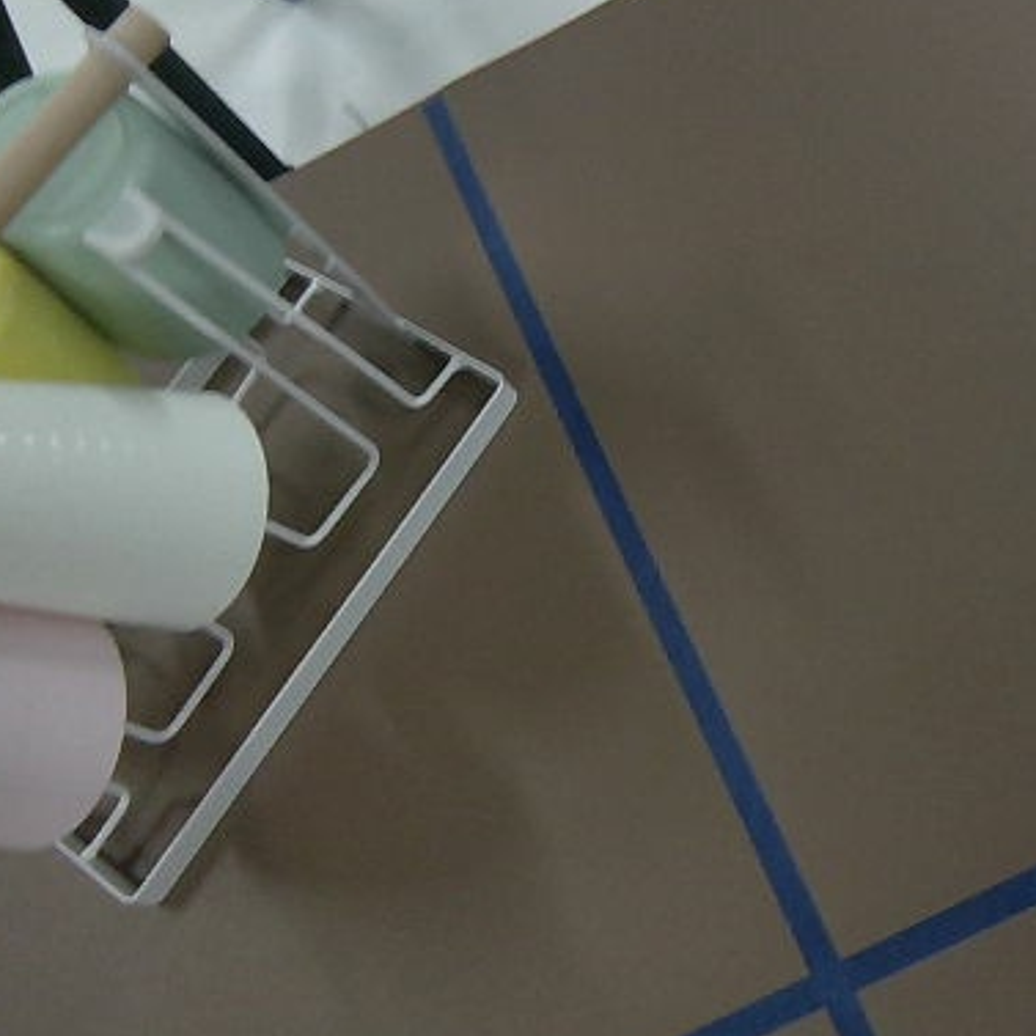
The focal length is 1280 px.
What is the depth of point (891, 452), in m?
0.436
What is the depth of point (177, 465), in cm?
36.4
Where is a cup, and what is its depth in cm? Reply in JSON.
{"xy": [111, 504], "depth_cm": 35.2}
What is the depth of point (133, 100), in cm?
36.9
